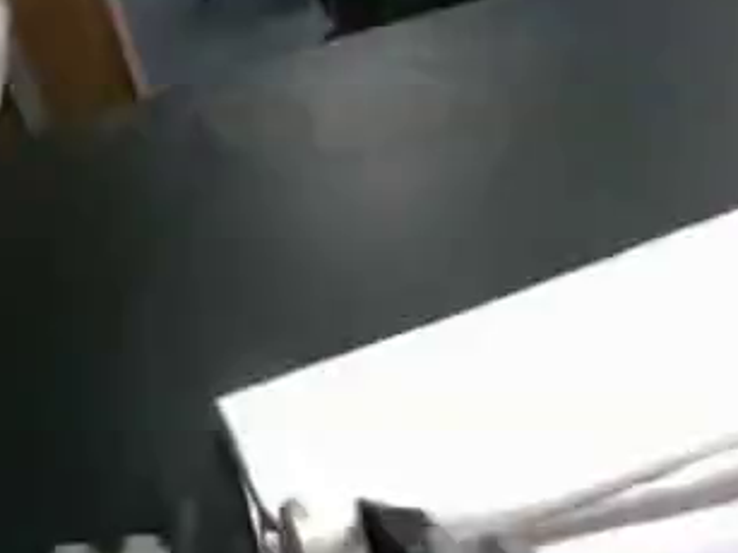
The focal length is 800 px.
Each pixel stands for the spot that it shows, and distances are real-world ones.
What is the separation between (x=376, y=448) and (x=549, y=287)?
0.378 ft

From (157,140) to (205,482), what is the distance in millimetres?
325

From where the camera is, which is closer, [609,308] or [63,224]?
[609,308]

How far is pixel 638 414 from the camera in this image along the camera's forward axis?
0.288 m

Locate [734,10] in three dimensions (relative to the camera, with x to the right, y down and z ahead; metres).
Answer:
(0.237, -0.174, 0.582)

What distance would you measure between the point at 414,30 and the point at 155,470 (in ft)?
1.442

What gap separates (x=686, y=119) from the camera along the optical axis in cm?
48.6

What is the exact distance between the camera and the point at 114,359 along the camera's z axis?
38.5 centimetres

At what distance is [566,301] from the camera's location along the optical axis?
0.346m

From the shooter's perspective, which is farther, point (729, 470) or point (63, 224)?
point (63, 224)

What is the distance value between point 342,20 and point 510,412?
1668 mm

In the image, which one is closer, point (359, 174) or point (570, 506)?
point (570, 506)

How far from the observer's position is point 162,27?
11.290 ft

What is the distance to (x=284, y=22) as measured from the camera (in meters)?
3.218

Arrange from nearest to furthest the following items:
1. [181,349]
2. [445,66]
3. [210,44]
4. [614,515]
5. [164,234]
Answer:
1. [614,515]
2. [181,349]
3. [164,234]
4. [445,66]
5. [210,44]

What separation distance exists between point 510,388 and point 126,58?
92.5cm

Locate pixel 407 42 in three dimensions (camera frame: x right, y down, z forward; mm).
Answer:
(26, -177, 629)

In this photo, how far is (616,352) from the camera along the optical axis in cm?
31.5

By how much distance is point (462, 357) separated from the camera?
32.5cm

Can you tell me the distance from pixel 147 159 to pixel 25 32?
761 mm

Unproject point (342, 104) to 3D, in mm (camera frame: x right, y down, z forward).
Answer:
(-21, -119, 567)

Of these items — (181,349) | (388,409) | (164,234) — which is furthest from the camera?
(164,234)

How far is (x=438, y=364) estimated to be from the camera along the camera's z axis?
32.3cm
